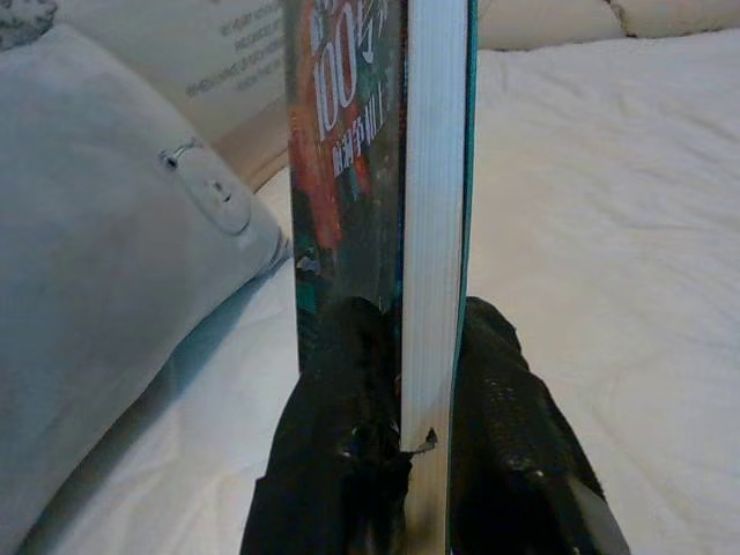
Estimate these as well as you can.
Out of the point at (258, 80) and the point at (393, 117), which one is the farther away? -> The point at (258, 80) is farther.
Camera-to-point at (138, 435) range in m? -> 0.305 m.
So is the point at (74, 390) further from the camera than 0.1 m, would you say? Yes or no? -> yes
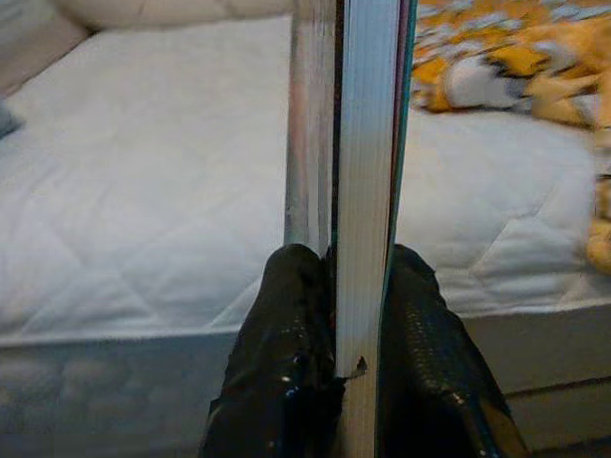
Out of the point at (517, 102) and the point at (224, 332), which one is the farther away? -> The point at (517, 102) is farther.
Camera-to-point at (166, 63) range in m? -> 0.970 m.
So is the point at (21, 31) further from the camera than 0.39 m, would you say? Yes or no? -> yes
